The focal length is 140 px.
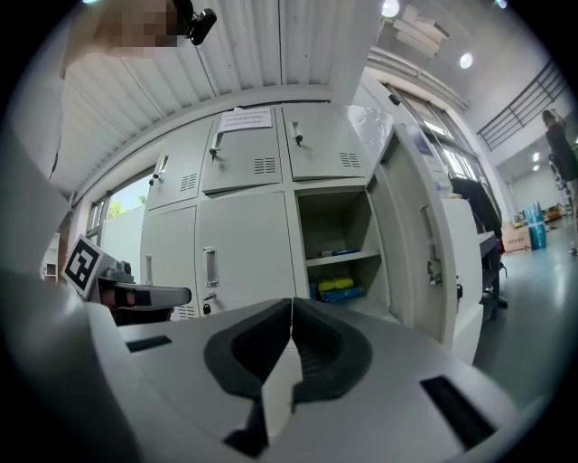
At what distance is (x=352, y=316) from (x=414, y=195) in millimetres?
266

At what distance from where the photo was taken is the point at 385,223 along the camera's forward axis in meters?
0.34

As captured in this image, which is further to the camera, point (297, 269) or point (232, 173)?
point (232, 173)

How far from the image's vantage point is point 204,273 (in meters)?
0.33

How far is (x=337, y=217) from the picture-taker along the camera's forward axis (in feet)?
2.56

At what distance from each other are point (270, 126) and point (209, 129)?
0.950 feet

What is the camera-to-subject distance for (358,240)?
1.935 ft

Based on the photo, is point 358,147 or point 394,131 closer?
point 394,131

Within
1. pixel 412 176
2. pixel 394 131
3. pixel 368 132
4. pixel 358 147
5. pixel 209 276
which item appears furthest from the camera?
pixel 368 132

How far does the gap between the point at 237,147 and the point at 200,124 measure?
1.112 ft

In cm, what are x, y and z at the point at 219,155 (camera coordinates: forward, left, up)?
(41.4, 25.2, 27.0)

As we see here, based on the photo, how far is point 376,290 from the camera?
462 millimetres

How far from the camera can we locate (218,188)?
0.39 m

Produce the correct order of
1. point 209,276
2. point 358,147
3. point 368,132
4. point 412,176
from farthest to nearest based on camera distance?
point 368,132 → point 358,147 → point 209,276 → point 412,176

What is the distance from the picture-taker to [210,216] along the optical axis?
1.221ft

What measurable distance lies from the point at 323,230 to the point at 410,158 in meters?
0.61

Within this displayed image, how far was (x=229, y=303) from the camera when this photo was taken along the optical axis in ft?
1.05

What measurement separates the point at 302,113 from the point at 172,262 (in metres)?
0.75

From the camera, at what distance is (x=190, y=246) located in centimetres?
36.4

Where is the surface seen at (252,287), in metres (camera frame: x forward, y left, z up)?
(0.335, 0.101, -0.146)

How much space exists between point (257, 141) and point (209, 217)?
32.0 cm

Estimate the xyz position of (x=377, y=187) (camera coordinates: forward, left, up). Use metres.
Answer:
(0.342, -0.246, 0.125)

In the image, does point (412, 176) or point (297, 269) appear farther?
point (297, 269)
